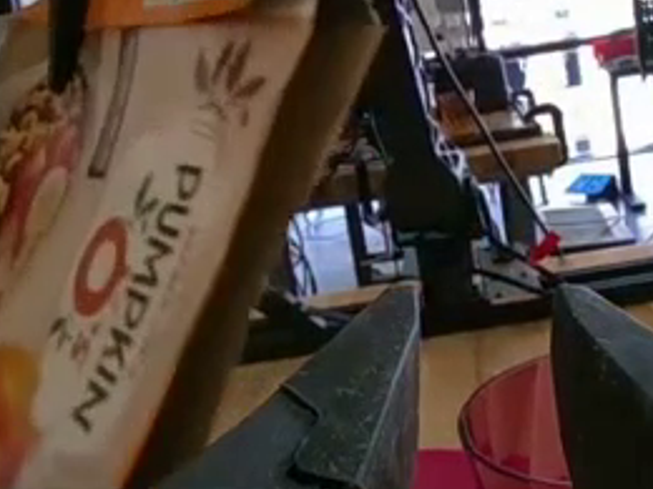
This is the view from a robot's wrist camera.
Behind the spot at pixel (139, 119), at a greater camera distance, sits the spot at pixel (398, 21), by 33 cm.
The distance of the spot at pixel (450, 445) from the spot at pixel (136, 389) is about 34 cm.
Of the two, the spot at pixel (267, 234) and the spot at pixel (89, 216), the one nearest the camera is the spot at pixel (267, 234).
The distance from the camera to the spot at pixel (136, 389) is 27 cm.
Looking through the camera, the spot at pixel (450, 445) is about 57 cm away.
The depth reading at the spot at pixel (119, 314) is 28 cm.
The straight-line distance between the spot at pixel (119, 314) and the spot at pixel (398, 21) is 42 cm.
